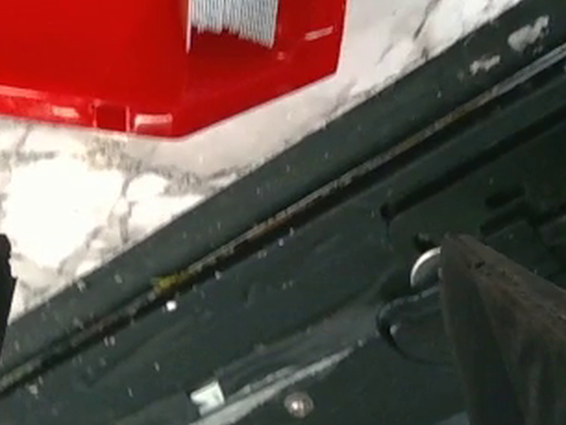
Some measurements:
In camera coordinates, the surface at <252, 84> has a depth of 18.5 centimetres.
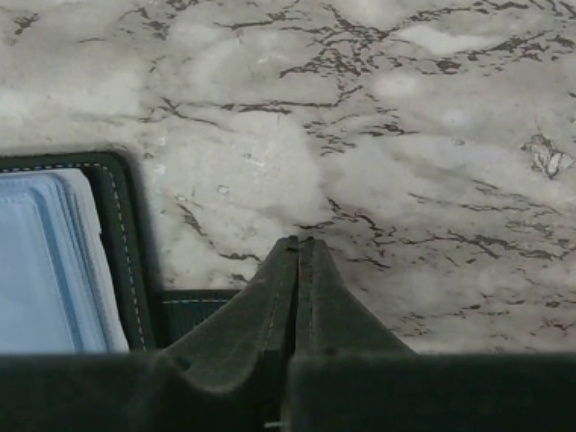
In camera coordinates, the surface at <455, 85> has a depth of 13.3 centimetres.
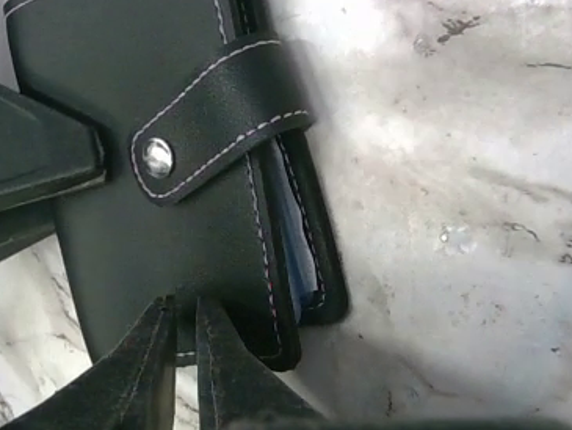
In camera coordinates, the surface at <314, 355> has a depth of 14.3 centimetres.
